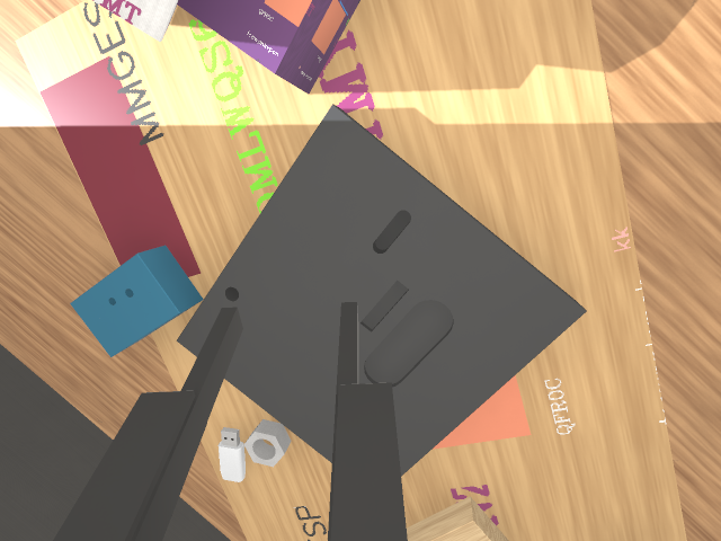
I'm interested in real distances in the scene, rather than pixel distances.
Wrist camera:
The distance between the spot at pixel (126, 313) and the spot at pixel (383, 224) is 0.170 m.
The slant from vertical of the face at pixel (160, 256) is 0°.
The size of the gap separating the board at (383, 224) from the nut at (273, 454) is 0.015 m.
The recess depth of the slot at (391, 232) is 0.010 m.
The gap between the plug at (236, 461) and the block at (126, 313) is 0.085 m.
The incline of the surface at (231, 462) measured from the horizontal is 0°.
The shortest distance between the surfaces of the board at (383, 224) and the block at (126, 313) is 0.005 m.
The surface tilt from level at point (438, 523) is 90°.
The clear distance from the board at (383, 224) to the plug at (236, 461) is 0.042 m.
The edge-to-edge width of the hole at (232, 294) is 0.009 m.
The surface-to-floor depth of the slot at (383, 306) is 0.003 m.
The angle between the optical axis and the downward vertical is 18°.
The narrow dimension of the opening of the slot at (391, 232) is 0.008 m.
